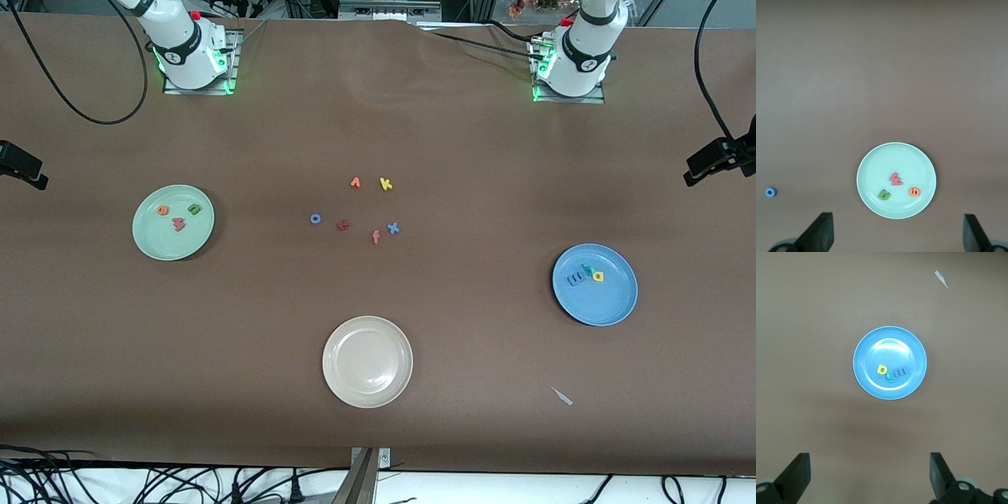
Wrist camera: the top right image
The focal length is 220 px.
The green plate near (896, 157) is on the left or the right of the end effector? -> left
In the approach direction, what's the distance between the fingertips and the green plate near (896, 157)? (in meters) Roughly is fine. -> 0.40
